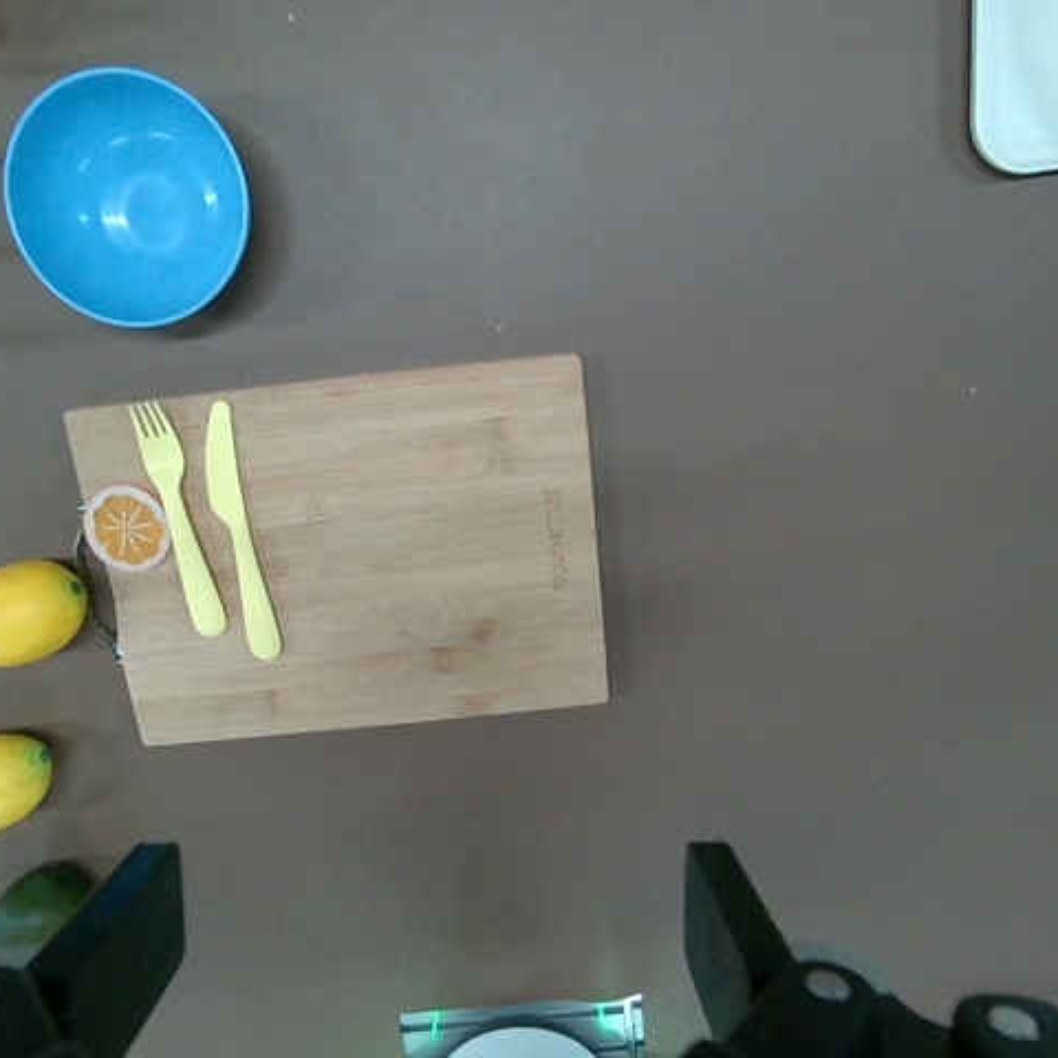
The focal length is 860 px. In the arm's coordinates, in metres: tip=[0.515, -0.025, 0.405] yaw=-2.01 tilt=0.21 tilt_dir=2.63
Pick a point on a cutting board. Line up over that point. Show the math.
Cutting board: pixel (422, 501)
Spot straight below the gripper: (482, 455)
Gap right in the image ≈ -0.041 m
Gap up in the image ≈ -0.029 m
Image right, in the arm's axes = (cos(yaw), sin(yaw)) = (cos(-2.01), sin(-2.01)) = (-0.425, -0.905)
Image up, in the arm's axes = (-sin(yaw), cos(yaw)) = (0.905, -0.425)
Move = gap right × image right + gap up × image up = -0.041 × (-0.425, -0.905) + (-0.029) × (0.905, -0.425) = (-0.009, 0.049) m
New position = tip + move = (0.515, -0.025) + (-0.009, 0.049) = (0.506, 0.024) m
Distance to move = √((-0.009)² + 0.049²) = 0.050 m
Already lined up (within 0.02 m)? 0.050 ≥ 0.02, so no
